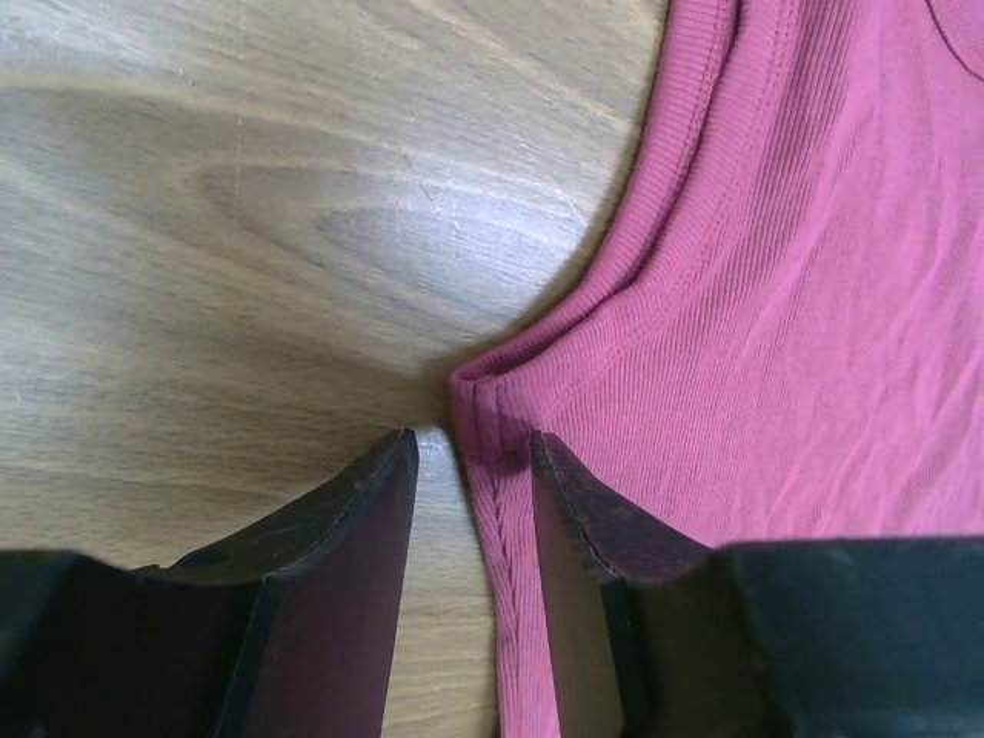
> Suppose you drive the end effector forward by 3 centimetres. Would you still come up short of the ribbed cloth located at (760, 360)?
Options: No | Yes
Yes
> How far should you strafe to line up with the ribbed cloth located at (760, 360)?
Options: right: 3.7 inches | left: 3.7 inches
right: 3.7 inches
